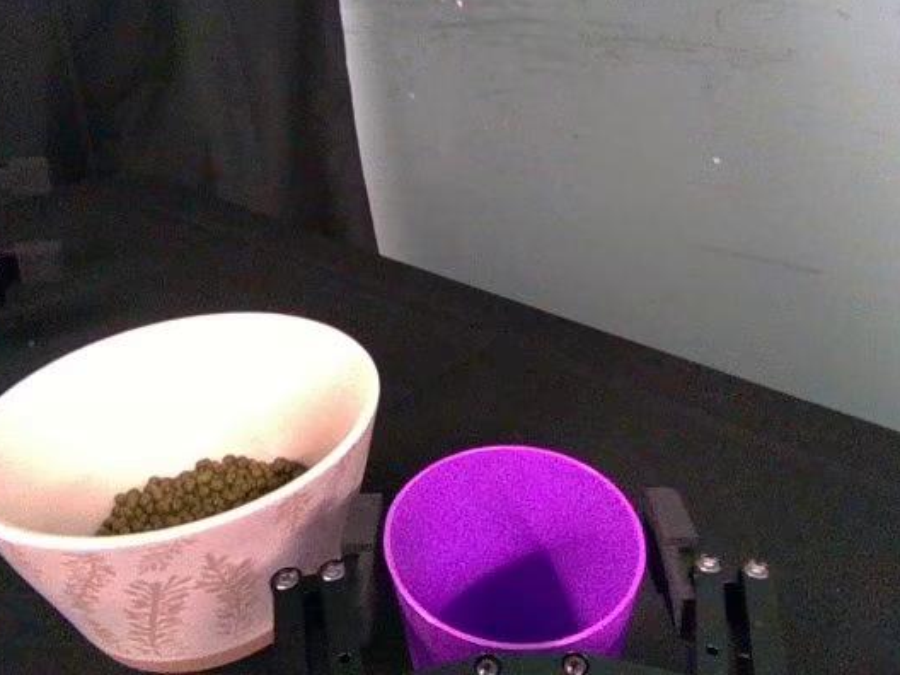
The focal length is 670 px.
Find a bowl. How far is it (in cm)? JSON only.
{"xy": [155, 398], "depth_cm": 28.0}
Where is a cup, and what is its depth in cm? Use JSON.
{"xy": [515, 548], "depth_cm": 18.2}
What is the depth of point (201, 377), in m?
0.287
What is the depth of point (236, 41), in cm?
83.2
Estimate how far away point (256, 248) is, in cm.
57.4
